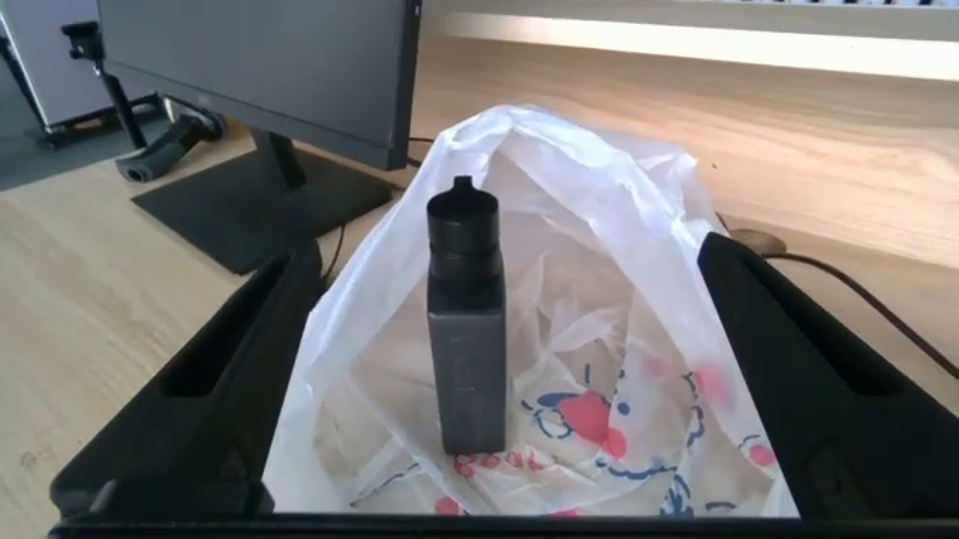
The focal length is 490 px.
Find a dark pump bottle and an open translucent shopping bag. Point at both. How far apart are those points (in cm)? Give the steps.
Dark pump bottle: pixel (466, 330), depth ≈ 20.6 cm
Open translucent shopping bag: pixel (601, 225), depth ≈ 28.4 cm
Difference in the image plane ≈ 9.1 cm
Depth difference = 28.4 − 20.6 = 7.8 cm
Straight-line distance = √(difference in the image plane² + depth difference²) = √(9.1² + 7.8²) = 12.0 cm
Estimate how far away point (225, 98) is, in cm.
39.9
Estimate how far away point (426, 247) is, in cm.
27.7
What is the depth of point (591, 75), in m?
0.45
